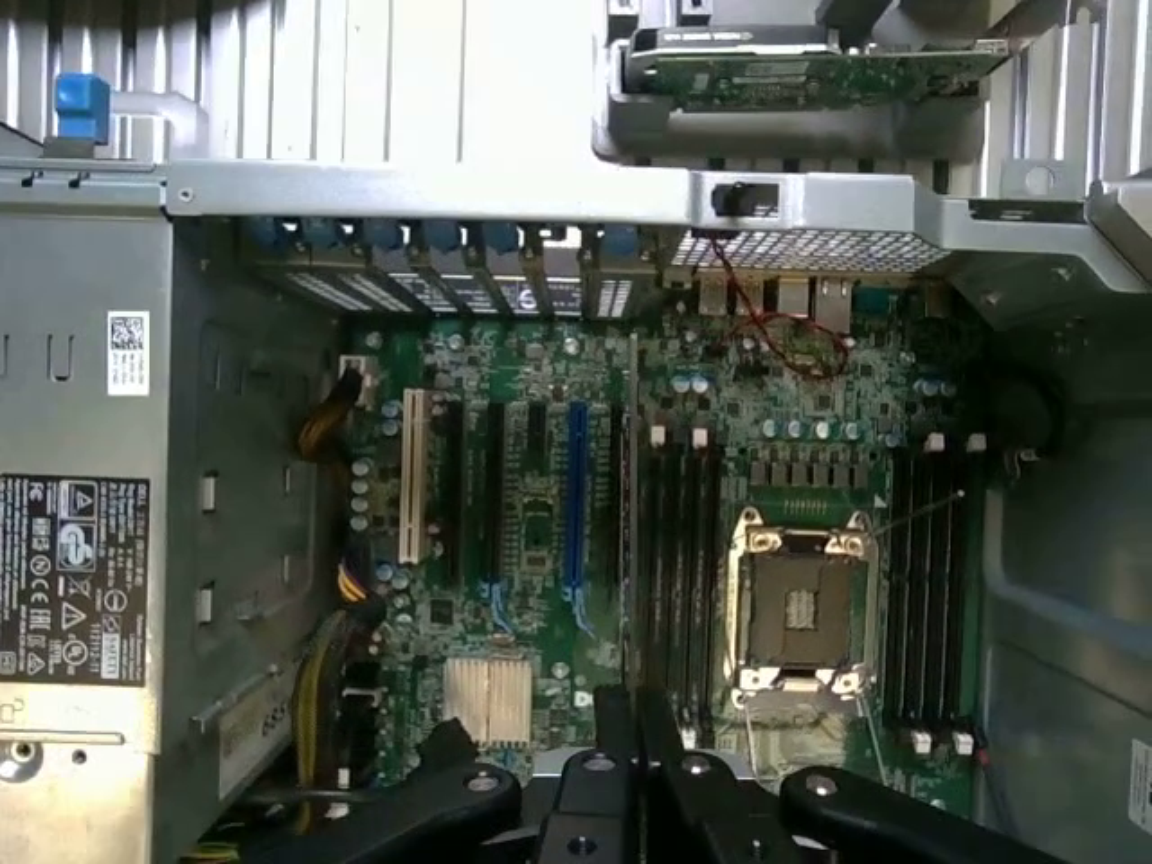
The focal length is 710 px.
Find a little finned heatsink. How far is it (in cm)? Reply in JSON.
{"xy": [488, 695], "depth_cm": 35.6}
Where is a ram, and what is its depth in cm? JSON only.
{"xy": [629, 522], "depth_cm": 35.5}
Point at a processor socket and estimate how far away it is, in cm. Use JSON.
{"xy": [796, 603], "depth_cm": 36.1}
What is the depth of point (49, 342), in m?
0.21
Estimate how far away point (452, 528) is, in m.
0.36
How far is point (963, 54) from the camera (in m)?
0.29
